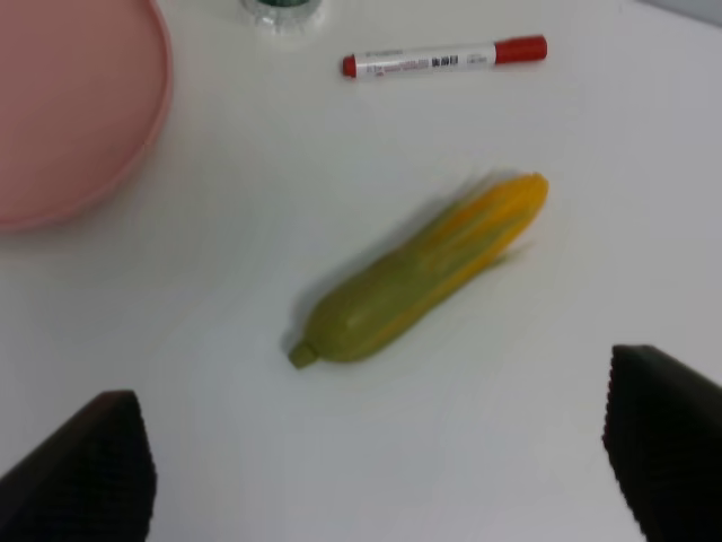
The distance from the spot at (574, 351) to the corn cob located at (417, 272) is 12.5 cm.
The distance of the spot at (543, 517) from the spot at (573, 18) is about 37.0 cm.
In this image, the depth of the corn cob located at (417, 272) is roughly 42.0 cm.
Going straight from the spot at (446, 418) to the spot at (225, 483) covers 14.1 cm.
The range from the camera to the spot at (543, 517) is 42.2 cm.
The distance between the lens and the spot at (574, 351) is 45.7 cm.
